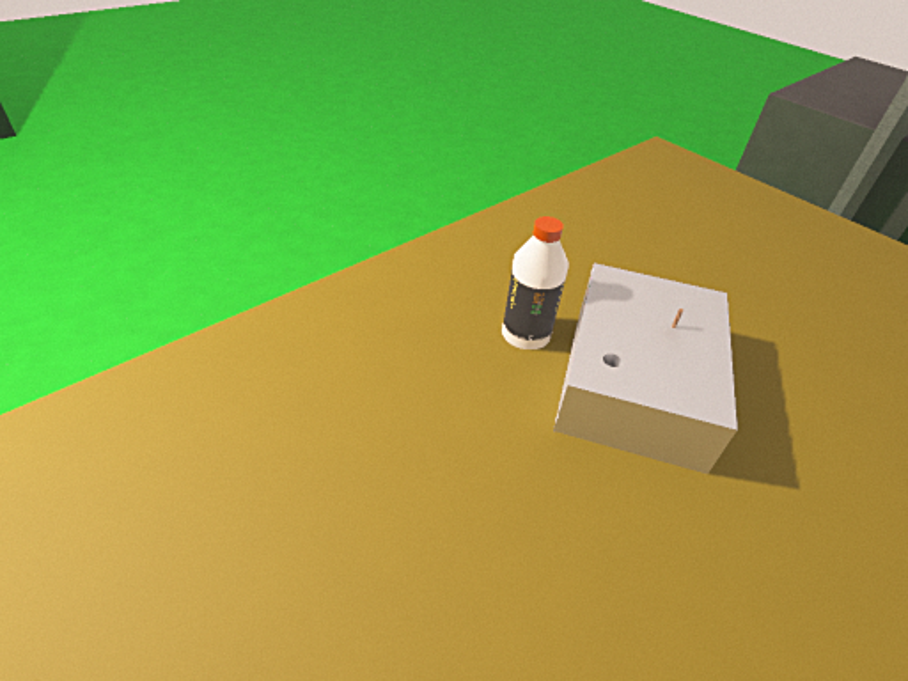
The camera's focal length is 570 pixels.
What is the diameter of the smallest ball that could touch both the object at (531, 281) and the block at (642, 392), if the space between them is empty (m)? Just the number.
0.028

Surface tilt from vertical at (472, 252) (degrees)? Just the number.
90

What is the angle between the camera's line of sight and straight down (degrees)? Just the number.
46

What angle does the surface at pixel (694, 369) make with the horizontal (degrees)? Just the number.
0

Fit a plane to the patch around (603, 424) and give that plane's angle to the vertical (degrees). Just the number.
0

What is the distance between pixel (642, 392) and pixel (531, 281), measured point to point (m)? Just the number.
0.165

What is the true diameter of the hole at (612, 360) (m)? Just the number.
0.019

